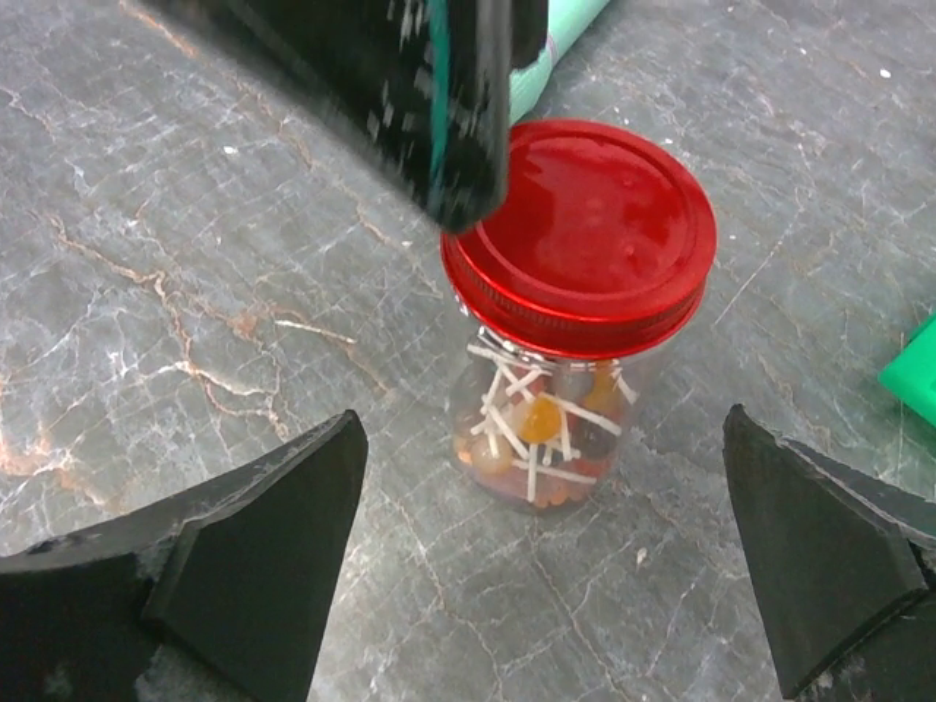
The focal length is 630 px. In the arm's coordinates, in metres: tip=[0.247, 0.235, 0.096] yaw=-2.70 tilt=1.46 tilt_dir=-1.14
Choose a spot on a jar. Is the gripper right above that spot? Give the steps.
Jar: at (576, 271)
Spot straight below the gripper: (510, 536)
Gap right in the picture ≈ 0.002 m
Gap up in the picture ≈ 0.019 m
Picture right, in the arm's axes = (cos(yaw), sin(yaw)) = (cos(-2.70), sin(-2.70)) = (-0.904, -0.427)
Picture up, in the arm's axes = (-sin(yaw), cos(yaw)) = (0.427, -0.904)
Move = gap right × picture right + gap up × picture up = 0.002 × (-0.904, -0.427) + 0.019 × (0.427, -0.904) = (0.006, -0.018) m
Goal = tip + move = (0.247, 0.235) + (0.006, -0.018) = (0.253, 0.217) m
Length of the move = √(0.006² + (-0.018)²) = 0.019 m
Lined up (within 0.02 m)? 0.019 < 0.02, so yes
